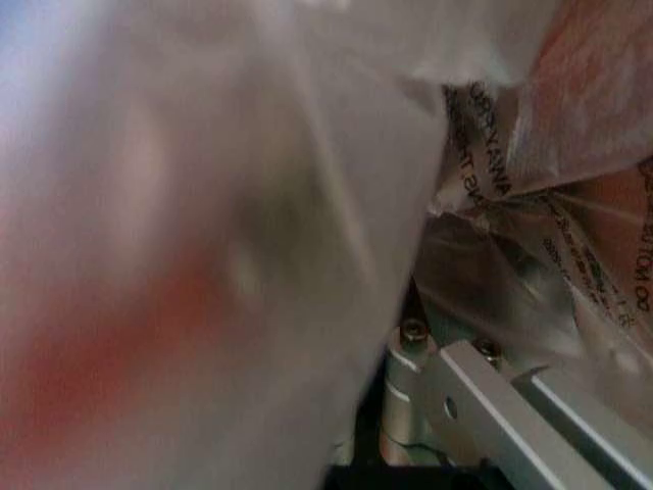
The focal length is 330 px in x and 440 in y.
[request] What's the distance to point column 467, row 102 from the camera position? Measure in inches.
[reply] 4.9 in.
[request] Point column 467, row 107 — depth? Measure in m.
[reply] 0.125 m.
